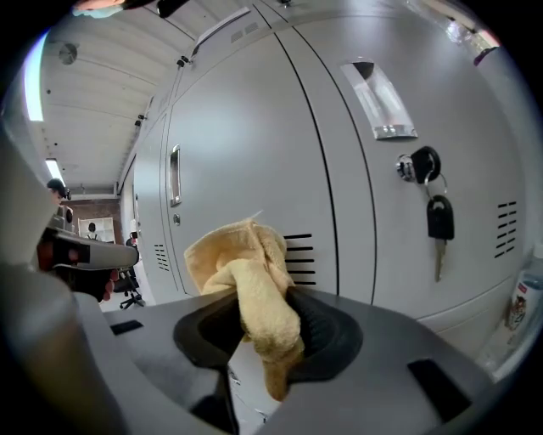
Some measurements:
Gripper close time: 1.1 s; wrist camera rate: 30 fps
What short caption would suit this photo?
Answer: Gripper holding a cloth near lockers
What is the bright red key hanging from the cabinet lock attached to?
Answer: The hanging key isn't bright red; it is metal with a black head, and it hangs by a ring from the key in the lock.
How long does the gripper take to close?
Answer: The gripper takes 1.1 s to close.
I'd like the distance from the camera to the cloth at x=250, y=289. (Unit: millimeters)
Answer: 78 millimetres
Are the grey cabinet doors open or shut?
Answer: The grey cabinet doors are shut.
